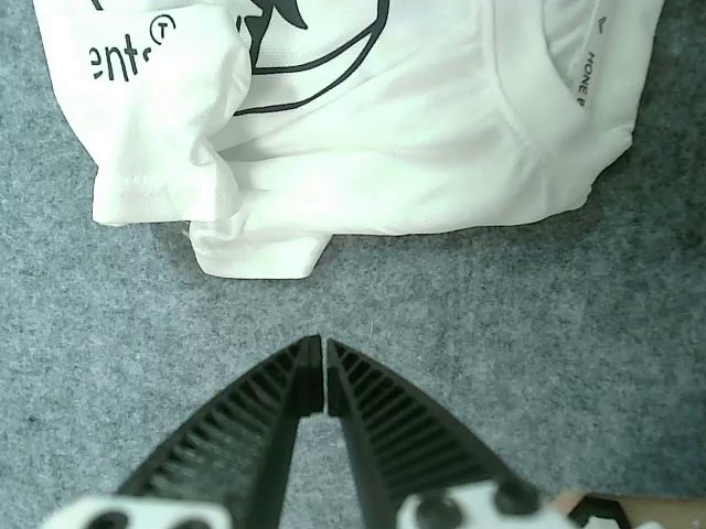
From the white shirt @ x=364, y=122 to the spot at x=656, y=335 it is 0.140 metres.
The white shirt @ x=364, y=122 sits 0.194 metres from the camera.
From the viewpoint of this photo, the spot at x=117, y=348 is 0.253 metres away.
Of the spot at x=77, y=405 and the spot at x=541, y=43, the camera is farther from the spot at x=77, y=405.
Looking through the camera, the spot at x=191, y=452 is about 0.089 metres away.
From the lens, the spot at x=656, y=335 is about 0.194 metres away.
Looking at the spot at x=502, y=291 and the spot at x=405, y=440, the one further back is the spot at x=502, y=291.
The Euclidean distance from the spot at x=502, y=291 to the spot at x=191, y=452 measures 0.148 metres.
